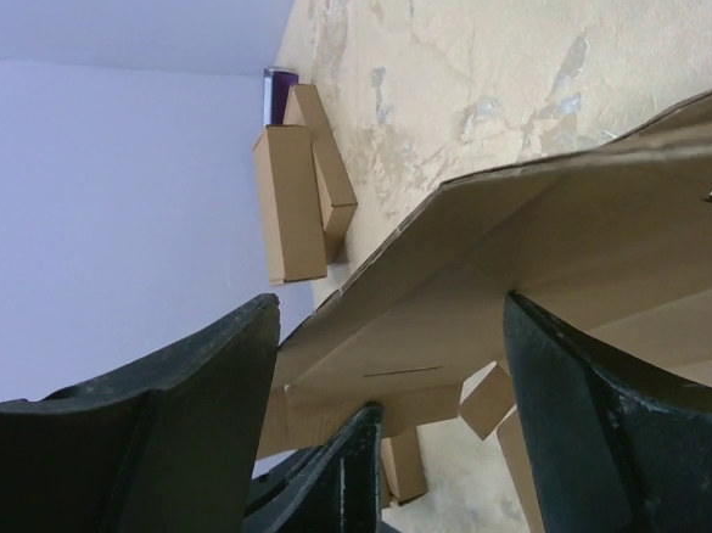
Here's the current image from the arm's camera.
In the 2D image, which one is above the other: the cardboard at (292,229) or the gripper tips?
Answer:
The cardboard at (292,229).
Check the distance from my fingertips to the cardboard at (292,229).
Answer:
Approximately 0.409 metres.
